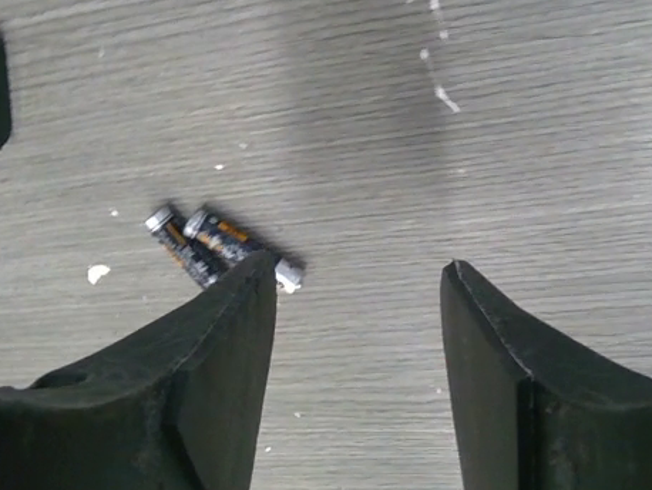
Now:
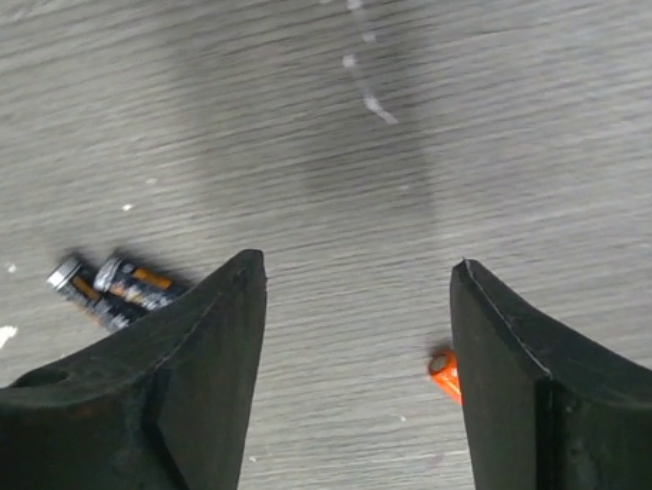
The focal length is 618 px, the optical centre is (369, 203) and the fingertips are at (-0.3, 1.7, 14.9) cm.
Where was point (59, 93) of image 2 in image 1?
[177, 62]
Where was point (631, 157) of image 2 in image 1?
out of view
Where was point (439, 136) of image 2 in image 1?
[496, 126]
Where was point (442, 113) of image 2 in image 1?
[500, 106]
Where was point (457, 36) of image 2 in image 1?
[520, 39]
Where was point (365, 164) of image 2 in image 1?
[428, 146]
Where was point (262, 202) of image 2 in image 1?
[335, 173]
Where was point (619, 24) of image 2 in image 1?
out of view
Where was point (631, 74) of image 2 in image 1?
out of view
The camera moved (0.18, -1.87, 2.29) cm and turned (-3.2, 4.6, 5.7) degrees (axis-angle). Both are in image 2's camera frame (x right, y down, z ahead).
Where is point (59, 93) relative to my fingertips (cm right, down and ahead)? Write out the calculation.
Same point in image 1: (177, 62)
Lens distortion: small
Without the rotation = (177, 62) rotated by (3.2, -4.6, -5.7) degrees = (102, 44)
Parallax in y = 44 − 93 = -49 px
Pixels from centre = 44 − 203 = -159 px
Depth = (focal length × move down − pixels from centre × move ahead) / parallax = (618 × (-1.87) − (-159) × 2.29) / (-49) = (-1155.66 − (-364.11)) / (-49) = -791.55 / (-49) = 16.2 cm
Right of the camera = (x − centre x) × depth / focal length = (59 − 369) × 16.2 / 618 = -8.1 cm
Down from the camera = (y − centre y) × depth / focal length = (93 − 203) × 16.2 / 618 = -2.9 cm
From the fingertips = (right, down, depth) − fingertips = (-8.1, -2.9, 16.2) − (-0.3, 1.7, 14.9) = (-7.8, -4.6, 1.3) cm
Between the fingers? no
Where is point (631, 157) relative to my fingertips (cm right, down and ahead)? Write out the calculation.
Same point in image 1: out of view, so can't triangulate
Estimated depth ≈ 16.3 cm
Right of the camera = (x − centre x) × depth / focal length = (631 − 369) × 16.3 / 618 = 6.9 cm
Down from the camera = (y − centre y) × depth / focal length = (157 − 203) × 16.3 / 618 = -1.2 cm
From the fingertips = (right, down, depth) − fingertips = (6.9, -1.2, 16.3) − (-0.3, 1.7, 14.9) = (7.2, -2.9, 1.4) cm
Between the fingers? no
